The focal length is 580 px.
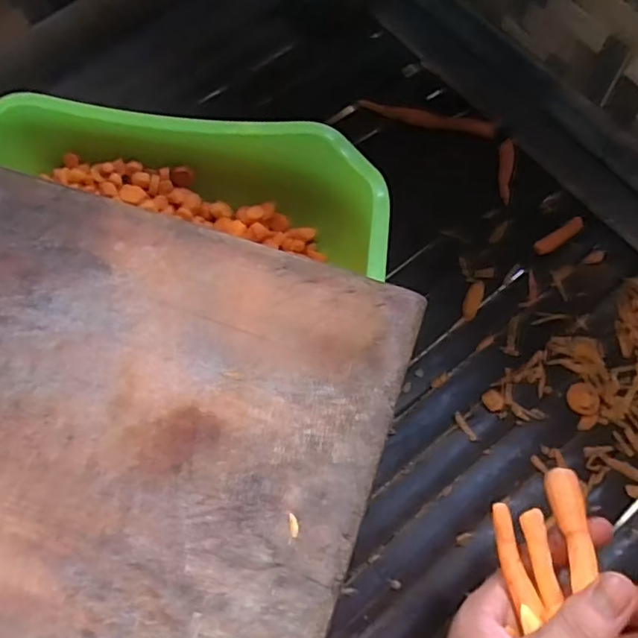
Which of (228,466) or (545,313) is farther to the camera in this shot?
(545,313)

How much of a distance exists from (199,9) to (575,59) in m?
0.32

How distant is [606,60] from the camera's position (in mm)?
388

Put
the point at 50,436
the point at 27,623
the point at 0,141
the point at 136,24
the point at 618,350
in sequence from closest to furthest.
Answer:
the point at 27,623 → the point at 50,436 → the point at 0,141 → the point at 618,350 → the point at 136,24

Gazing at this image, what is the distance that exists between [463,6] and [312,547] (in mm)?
417

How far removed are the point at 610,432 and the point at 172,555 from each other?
0.29 metres

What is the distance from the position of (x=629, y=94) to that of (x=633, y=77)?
1.3 cm

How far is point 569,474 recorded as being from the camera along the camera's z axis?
288mm

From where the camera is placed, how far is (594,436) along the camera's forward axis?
15.21 inches

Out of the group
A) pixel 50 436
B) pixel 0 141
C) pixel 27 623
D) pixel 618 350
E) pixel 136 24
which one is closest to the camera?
pixel 27 623

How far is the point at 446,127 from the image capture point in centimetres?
48.8

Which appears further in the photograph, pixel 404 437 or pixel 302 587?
pixel 404 437

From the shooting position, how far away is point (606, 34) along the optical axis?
1.233ft

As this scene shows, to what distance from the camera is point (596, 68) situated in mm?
397

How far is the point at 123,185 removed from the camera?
38.8 centimetres

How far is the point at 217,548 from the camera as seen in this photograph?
9.65 inches

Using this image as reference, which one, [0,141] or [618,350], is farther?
[618,350]

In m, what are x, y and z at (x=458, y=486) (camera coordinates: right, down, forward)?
(0.091, 0.109, 0.377)

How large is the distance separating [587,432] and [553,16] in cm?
28.7

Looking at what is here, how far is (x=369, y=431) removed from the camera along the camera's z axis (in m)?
0.26

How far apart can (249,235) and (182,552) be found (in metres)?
0.21

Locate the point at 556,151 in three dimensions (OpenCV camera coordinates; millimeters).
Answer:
(185, -130, 449)

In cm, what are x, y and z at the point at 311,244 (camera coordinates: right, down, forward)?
(-0.5, -5.2, 40.0)
